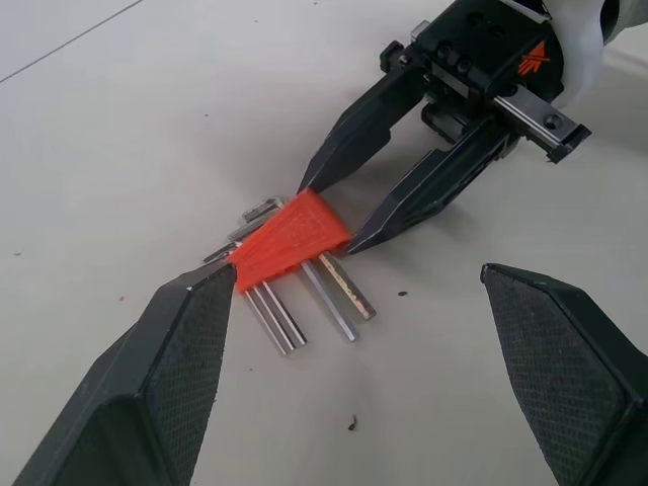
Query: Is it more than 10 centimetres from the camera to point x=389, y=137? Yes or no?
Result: yes
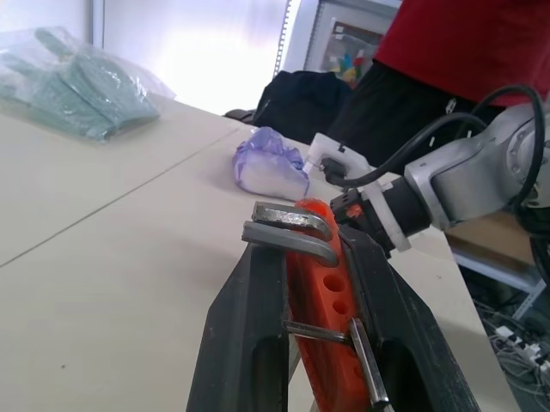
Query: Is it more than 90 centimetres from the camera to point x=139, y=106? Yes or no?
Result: no
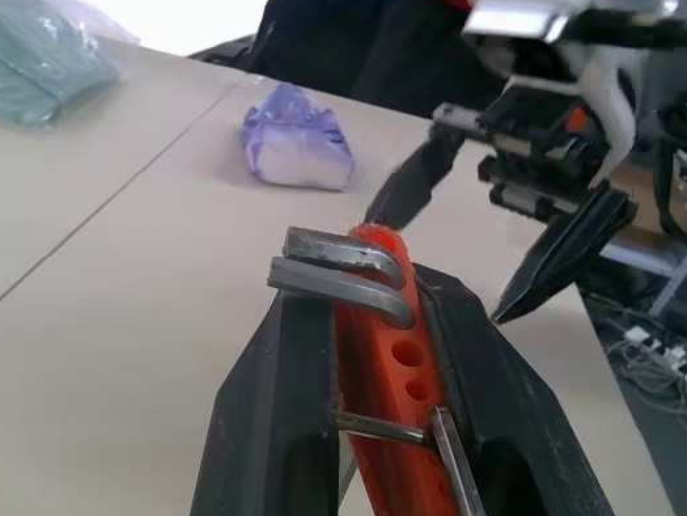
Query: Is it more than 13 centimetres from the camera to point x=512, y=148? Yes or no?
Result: yes
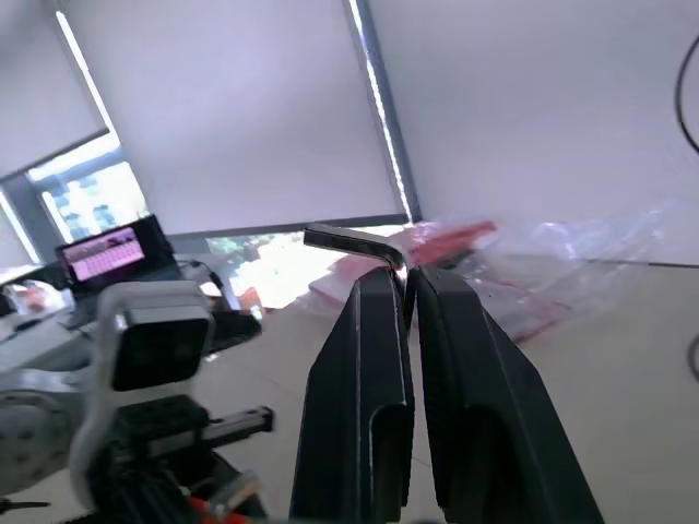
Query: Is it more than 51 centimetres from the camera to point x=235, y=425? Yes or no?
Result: no
